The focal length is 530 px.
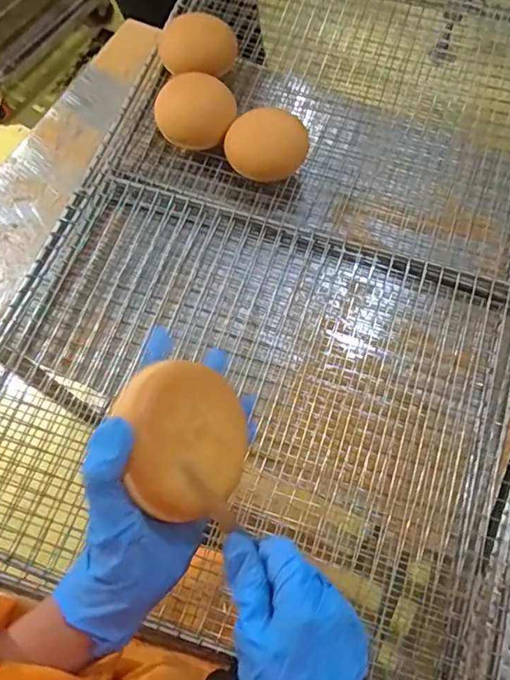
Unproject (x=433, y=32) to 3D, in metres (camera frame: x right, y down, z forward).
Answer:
(0.249, -0.427, 0.743)

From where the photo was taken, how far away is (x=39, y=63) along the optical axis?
1826 millimetres

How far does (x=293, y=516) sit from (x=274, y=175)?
39.7 centimetres

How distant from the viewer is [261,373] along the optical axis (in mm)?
576

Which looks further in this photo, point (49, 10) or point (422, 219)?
point (49, 10)

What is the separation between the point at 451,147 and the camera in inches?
27.00

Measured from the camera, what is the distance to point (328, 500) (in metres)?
0.521

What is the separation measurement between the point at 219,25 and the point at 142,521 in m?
0.636

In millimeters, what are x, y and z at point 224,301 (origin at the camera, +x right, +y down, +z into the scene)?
(-34, -43, 614)

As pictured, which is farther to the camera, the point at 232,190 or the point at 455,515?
the point at 232,190

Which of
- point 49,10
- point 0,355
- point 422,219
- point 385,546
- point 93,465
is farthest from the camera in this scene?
point 49,10

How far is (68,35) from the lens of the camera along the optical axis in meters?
1.842

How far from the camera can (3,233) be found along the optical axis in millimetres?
670

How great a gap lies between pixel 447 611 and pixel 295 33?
73.3 cm

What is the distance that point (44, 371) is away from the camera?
58.4 centimetres

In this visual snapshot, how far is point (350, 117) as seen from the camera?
0.715 meters

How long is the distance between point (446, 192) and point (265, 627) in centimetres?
55.8

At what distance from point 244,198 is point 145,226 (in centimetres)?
12.2

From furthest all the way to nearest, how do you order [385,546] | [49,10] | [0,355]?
[49,10]
[0,355]
[385,546]

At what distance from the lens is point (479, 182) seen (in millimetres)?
658

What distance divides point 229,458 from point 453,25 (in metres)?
0.712

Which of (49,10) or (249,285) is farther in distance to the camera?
(49,10)

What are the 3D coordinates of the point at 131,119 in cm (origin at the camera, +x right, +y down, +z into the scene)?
(-15.9, -28.5, 71.6)
